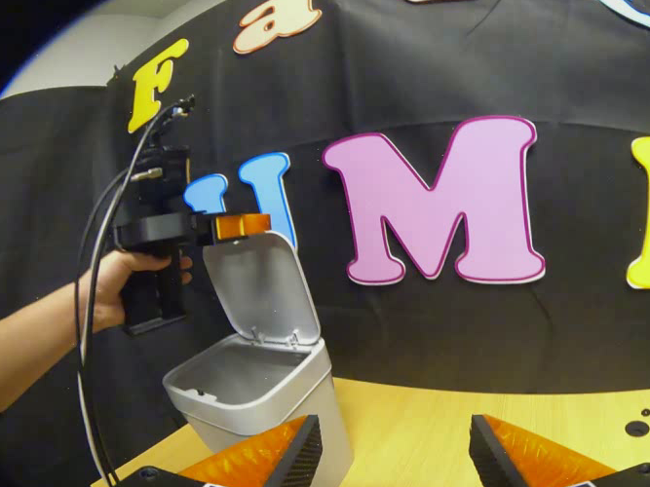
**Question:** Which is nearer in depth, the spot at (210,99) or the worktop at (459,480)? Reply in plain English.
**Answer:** From the camera's viewpoint, the closer of the spot at (210,99) and the worktop at (459,480) is the worktop at (459,480).

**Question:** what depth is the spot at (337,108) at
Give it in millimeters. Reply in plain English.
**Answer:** The spot at (337,108) lies at roughly 553 millimeters from the camera.

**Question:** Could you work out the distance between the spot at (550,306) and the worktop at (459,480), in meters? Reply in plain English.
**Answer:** The distance of the spot at (550,306) from the worktop at (459,480) is about 0.384 meters.

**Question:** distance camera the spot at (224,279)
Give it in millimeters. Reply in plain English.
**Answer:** The spot at (224,279) sits 491 millimeters from the camera.

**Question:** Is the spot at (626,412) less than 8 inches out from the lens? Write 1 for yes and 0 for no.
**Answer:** 0

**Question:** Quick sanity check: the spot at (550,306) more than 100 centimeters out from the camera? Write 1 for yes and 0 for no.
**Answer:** 0

